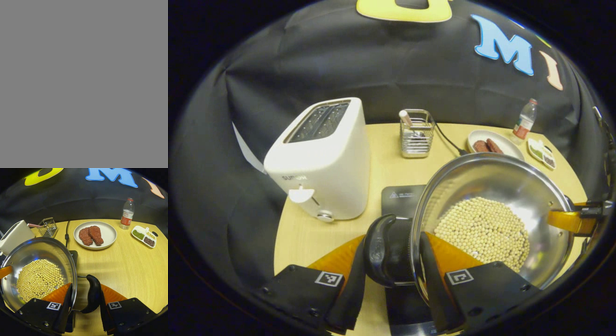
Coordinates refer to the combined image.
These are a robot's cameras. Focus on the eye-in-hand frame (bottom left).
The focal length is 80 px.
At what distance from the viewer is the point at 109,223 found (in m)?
0.430

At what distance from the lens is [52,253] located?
7.83 inches

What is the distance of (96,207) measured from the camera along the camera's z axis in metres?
0.395

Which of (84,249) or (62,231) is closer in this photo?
(84,249)

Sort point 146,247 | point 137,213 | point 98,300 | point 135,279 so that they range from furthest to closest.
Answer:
point 137,213
point 146,247
point 135,279
point 98,300

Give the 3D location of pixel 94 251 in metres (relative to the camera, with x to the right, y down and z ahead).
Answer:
(0.044, -0.001, 0.309)

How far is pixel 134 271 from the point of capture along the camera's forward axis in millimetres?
227

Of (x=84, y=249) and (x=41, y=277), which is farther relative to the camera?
(x=84, y=249)

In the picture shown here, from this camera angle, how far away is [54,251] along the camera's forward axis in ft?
0.624

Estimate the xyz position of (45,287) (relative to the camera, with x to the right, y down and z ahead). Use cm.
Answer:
(-10.5, 11.1, 16.4)

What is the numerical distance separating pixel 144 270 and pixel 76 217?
52.2 centimetres

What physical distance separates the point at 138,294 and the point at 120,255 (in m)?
0.191

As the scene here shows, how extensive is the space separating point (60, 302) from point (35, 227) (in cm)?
63.8

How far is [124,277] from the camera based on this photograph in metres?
0.221

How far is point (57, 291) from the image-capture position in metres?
0.098

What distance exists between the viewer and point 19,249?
0.607 feet

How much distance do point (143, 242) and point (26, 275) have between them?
53.3 cm
